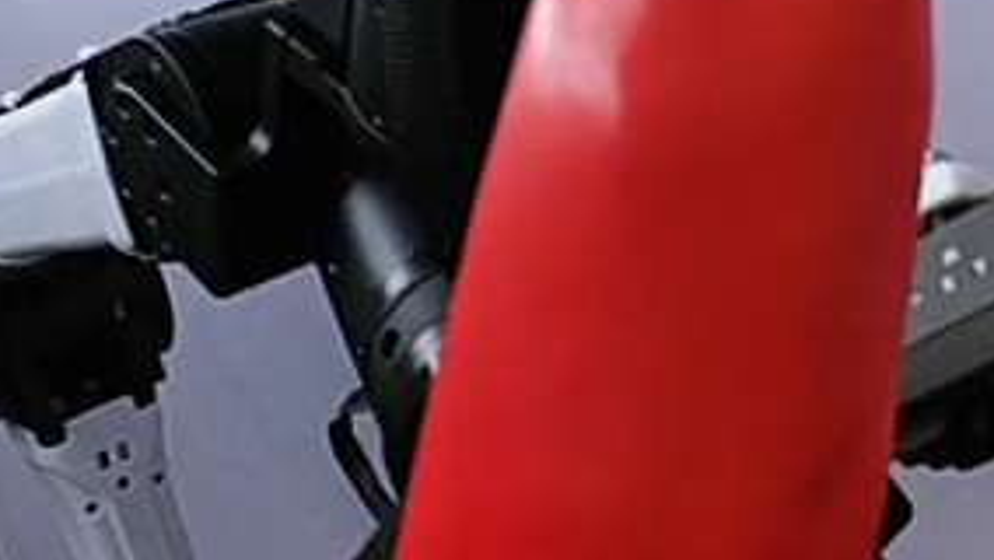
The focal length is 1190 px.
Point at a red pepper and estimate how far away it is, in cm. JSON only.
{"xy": [649, 481], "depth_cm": 5.9}
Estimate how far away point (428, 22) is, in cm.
20.3
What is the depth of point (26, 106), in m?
0.367
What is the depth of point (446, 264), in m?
0.228
